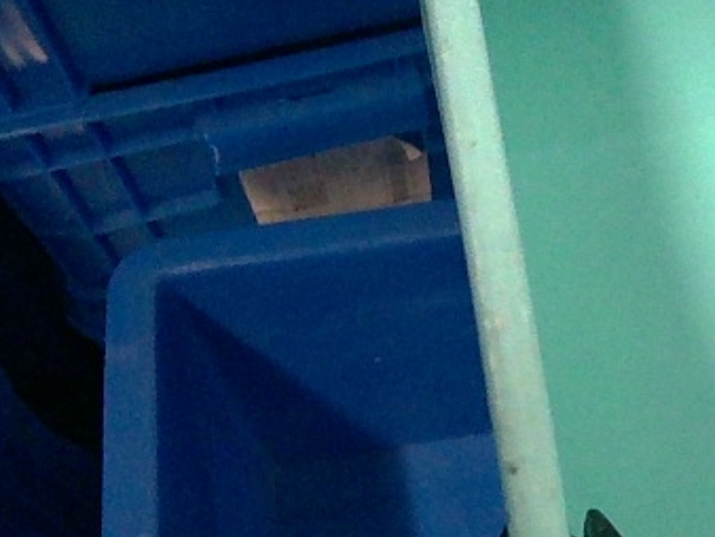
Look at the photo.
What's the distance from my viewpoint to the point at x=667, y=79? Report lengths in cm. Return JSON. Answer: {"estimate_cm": 16.5}
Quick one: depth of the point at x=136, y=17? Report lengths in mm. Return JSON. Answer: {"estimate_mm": 365}
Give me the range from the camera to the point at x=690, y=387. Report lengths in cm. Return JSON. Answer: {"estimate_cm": 14.8}
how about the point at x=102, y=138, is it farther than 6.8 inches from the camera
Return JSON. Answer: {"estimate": true}
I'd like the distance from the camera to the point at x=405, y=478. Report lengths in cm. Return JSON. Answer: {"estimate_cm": 40.7}
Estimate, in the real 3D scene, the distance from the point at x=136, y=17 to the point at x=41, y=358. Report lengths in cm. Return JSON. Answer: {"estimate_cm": 25.1}
